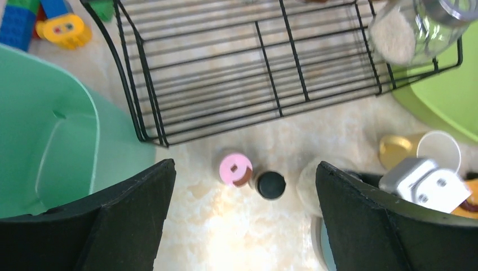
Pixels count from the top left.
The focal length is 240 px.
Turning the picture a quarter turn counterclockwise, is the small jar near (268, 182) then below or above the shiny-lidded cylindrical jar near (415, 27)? below
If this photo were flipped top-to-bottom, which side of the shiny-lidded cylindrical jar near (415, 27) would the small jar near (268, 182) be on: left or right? left
